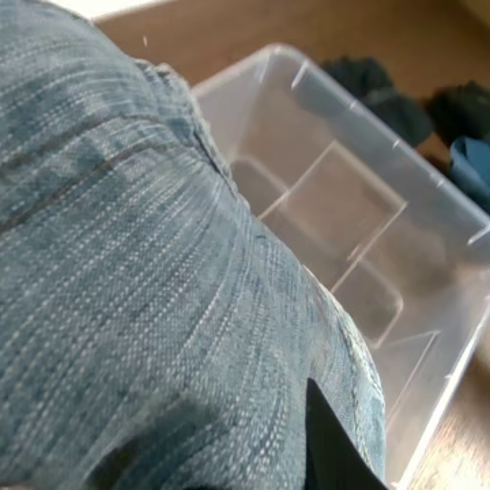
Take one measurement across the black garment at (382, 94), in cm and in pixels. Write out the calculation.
Physical size ≈ 15.7 cm
Edge pixels: (342, 59), (428, 134)
Size in the image = √((428 − 342)² + (134 − 59)²) = 114 px
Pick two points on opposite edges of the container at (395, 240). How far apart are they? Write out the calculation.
Physical size ≈ 30.3 cm
Edge pixels: (288, 46), (458, 380)
Size in the image = √((458 − 288)² + (380 − 46)²) = 375 px
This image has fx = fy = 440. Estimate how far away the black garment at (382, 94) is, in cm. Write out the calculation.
Depth = focal length × physical size ÷ size in the image = 440 × 15.7 ÷ 114 = 60.6 cm
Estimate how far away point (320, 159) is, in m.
0.45
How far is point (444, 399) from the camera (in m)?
0.28
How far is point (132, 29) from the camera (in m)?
0.54
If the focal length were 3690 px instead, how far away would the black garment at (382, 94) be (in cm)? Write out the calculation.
Depth = focal length × physical size ÷ size in the image = 3690 × 15.7 ÷ 114 = 508.2 cm
